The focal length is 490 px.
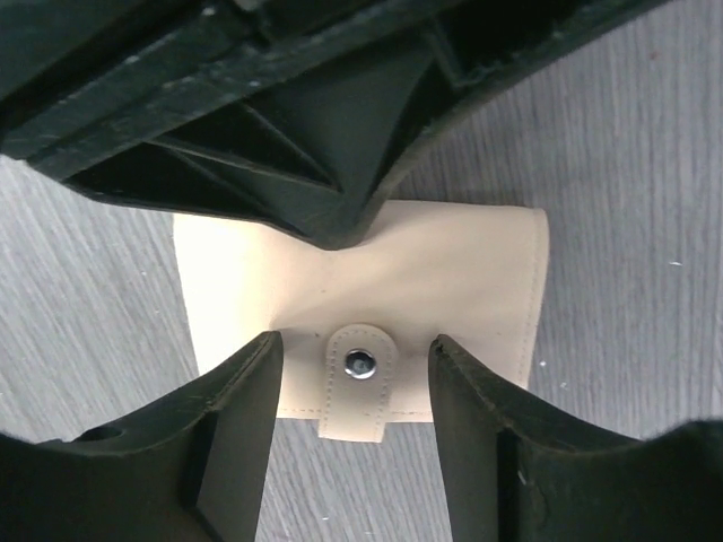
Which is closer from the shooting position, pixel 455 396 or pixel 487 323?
pixel 455 396

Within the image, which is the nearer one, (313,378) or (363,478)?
(313,378)

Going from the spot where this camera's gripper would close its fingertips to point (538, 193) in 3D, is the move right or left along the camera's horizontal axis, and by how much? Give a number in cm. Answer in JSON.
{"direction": "right", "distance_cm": 5.4}

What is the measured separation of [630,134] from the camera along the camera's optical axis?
13.3cm

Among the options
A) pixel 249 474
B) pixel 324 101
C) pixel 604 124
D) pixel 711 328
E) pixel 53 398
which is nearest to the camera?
pixel 324 101

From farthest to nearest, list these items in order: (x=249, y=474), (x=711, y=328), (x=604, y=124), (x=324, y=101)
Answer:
1. (x=711, y=328)
2. (x=604, y=124)
3. (x=249, y=474)
4. (x=324, y=101)

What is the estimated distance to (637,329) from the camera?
0.513 ft

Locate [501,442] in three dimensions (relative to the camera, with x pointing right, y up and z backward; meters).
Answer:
(0.019, -0.024, -0.067)

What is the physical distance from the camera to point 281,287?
146mm

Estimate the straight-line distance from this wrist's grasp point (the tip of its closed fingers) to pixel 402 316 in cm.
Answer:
1.6

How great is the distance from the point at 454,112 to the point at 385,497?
0.558ft

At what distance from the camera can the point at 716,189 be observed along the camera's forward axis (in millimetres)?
137

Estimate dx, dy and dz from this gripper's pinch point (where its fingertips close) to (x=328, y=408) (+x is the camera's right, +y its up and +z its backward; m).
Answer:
(-0.008, -0.025, -0.011)

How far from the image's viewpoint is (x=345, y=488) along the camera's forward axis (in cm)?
19.4

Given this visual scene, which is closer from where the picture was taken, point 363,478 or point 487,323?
point 487,323

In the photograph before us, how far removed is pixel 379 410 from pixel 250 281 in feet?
0.193

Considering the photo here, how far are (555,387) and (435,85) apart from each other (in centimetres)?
13.2

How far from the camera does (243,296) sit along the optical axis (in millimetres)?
148

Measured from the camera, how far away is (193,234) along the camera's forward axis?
5.62 inches

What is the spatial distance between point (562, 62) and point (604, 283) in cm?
6.7

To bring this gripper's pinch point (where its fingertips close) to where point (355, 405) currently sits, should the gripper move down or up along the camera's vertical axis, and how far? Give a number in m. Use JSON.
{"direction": "down", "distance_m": 0.024}

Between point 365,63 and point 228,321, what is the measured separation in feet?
0.335

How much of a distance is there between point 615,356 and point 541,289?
1.77 inches

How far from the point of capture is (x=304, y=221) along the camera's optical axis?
0.120 m

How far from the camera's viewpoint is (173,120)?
60mm

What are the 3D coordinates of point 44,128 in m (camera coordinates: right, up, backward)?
(-0.040, 0.018, -0.062)

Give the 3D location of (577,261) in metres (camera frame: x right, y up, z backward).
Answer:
(0.066, 0.003, -0.148)
